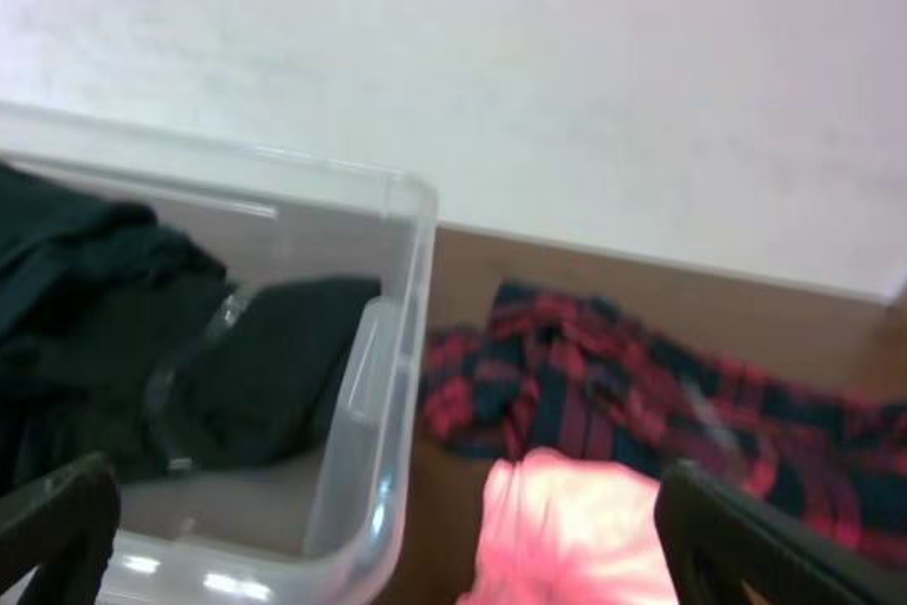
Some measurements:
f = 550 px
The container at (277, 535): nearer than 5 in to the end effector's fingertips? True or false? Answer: False
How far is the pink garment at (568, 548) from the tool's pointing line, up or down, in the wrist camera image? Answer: 5.1 in down
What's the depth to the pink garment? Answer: 9.6 in
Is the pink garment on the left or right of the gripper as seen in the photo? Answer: Right
